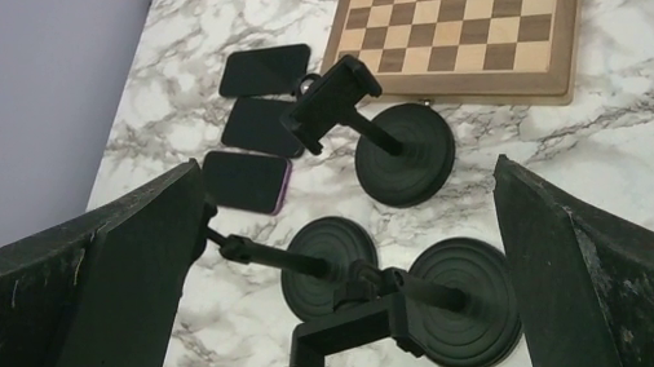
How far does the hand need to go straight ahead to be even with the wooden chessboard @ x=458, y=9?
35.4cm.
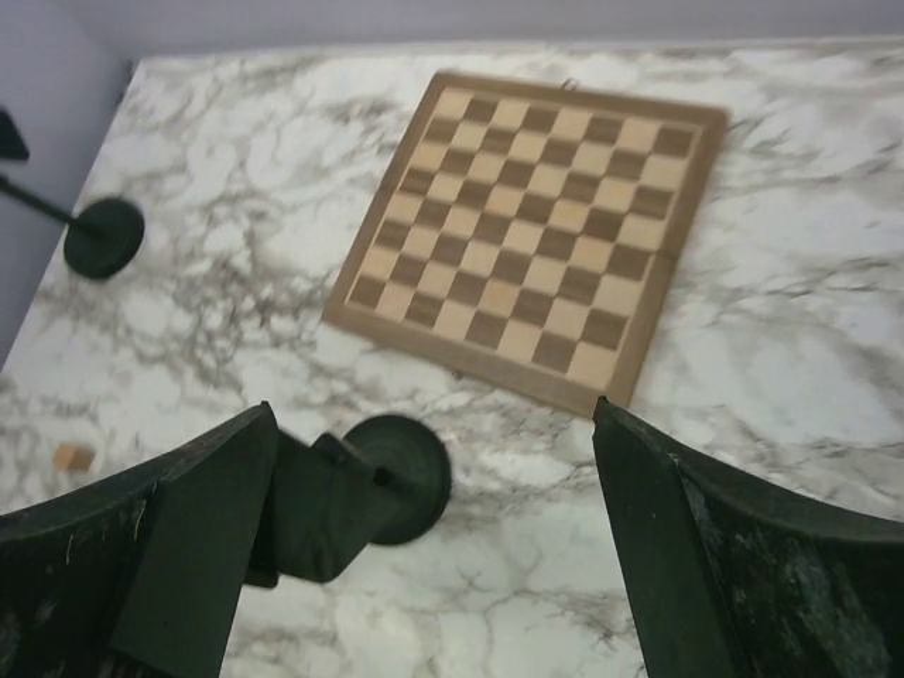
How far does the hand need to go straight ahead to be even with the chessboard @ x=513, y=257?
28.6cm.
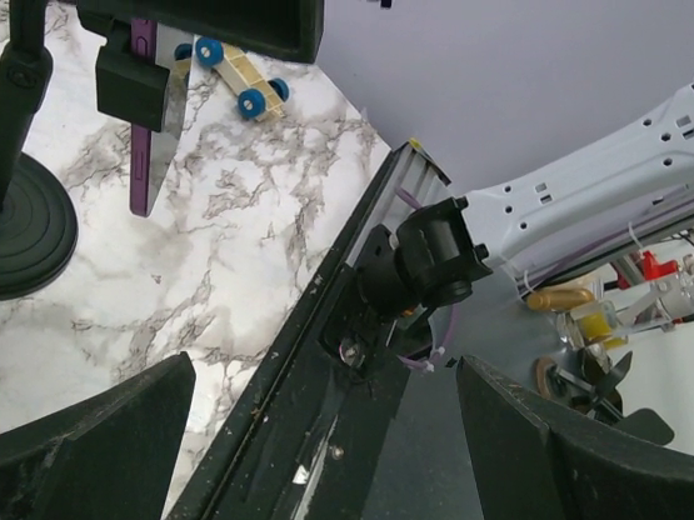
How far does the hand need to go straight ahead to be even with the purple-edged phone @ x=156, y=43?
9.2cm.
